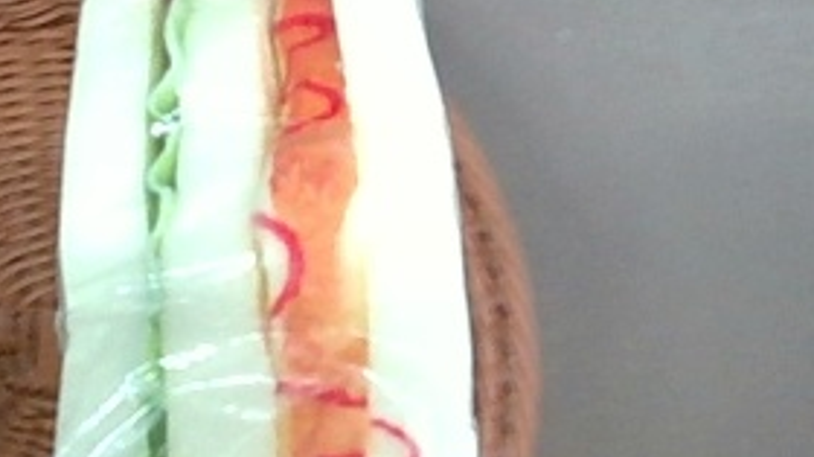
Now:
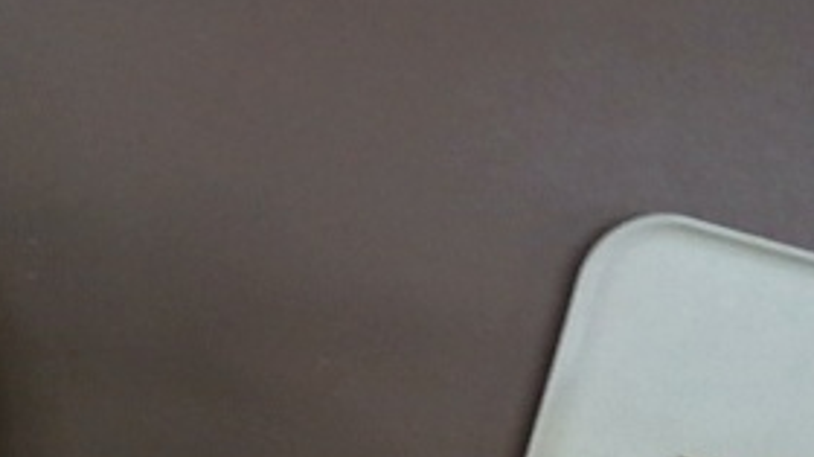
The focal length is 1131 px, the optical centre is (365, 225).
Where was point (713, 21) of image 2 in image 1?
out of view
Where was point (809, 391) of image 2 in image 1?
out of view
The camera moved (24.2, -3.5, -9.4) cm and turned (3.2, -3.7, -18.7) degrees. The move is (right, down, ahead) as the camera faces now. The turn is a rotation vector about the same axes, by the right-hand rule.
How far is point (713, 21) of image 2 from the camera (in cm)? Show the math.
Match in image 1: out of view, so can't triangulate
Depth by eye ~ 43.7 cm
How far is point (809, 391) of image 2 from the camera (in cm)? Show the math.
Match in image 1: out of view, so can't triangulate
Depth by eye ~ 43.5 cm
